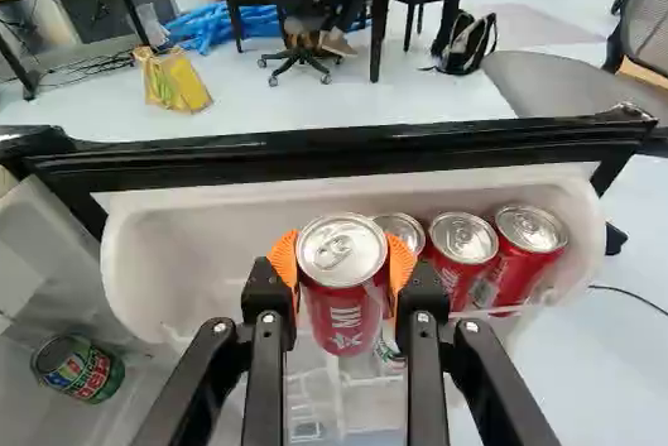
### Which is nearer to us in this shot, the yellow bag or the red can near x=341, y=312?
red can

### distance from the yellow bag to the green can near x=76, y=370, in centimeters? Digits only.
180.7

### Report the longest visible dimension of the green can near x=76, y=370. [centimeters] Digits only.
12.0

### So how far away from us is the green can near x=76, y=370 in this picture, in centimeters? Digits only.
37.6

